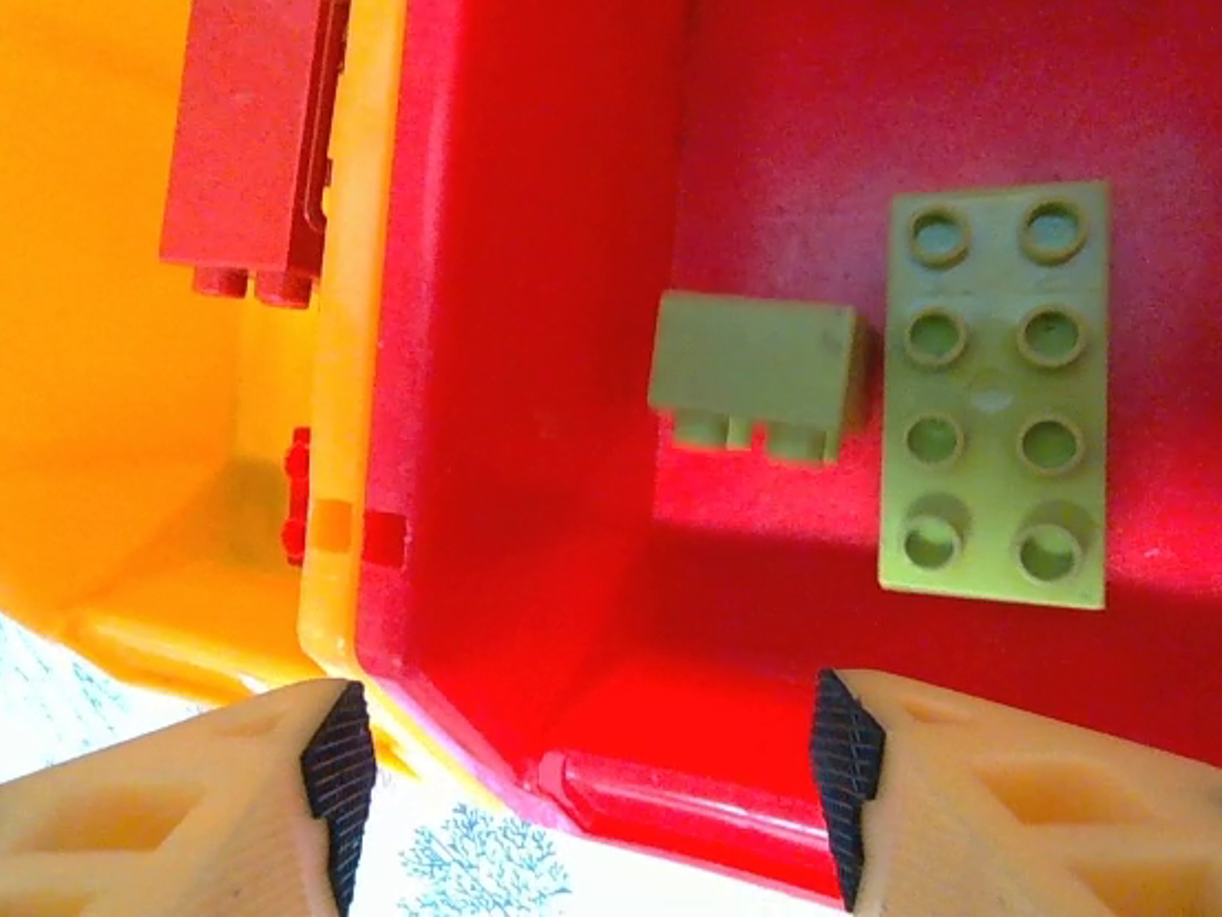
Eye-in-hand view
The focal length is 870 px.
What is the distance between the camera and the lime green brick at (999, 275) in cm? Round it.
13

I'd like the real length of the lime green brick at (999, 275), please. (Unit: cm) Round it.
6

